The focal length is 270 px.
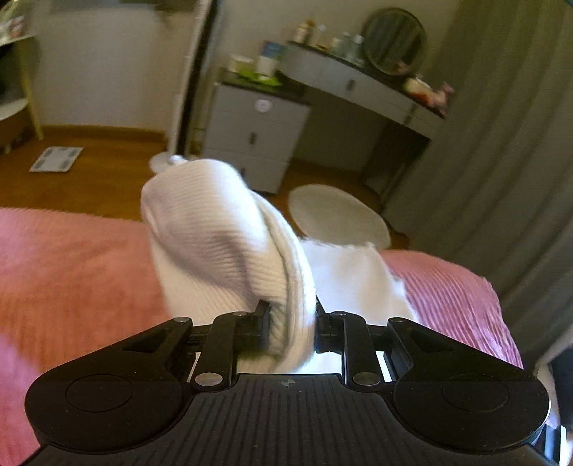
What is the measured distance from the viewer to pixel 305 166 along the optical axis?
1.704 meters

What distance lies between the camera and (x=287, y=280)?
0.128 m

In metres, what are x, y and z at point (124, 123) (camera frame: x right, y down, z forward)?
(-0.950, -0.668, 1.252)

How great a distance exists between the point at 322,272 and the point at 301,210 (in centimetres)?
104.5

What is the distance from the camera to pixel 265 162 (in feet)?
3.861

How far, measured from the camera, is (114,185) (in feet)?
3.382

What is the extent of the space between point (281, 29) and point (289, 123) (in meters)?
0.551

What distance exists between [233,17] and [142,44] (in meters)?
0.496

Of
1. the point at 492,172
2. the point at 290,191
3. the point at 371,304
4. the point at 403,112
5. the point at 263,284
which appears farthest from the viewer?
the point at 290,191

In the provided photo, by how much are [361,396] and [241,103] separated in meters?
1.083

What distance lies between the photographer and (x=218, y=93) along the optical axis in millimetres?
902

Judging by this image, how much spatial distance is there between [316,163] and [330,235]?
2.132 feet

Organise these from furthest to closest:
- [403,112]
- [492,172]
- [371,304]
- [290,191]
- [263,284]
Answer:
[290,191]
[403,112]
[492,172]
[371,304]
[263,284]

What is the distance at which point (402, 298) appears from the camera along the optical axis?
32.3 centimetres

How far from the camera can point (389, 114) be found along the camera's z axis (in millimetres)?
1126

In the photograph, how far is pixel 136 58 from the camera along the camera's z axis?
3.312 ft

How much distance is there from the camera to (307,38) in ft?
3.460

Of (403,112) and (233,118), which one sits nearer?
(233,118)

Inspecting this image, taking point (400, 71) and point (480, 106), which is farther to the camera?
point (400, 71)

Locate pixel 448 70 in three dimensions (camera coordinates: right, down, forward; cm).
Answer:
(95.6, -99.1, 114.1)

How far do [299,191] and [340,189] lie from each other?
1.194 ft

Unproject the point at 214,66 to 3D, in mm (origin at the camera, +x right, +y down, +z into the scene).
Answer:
(-361, -853, 1101)

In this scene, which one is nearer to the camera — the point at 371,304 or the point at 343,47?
the point at 371,304
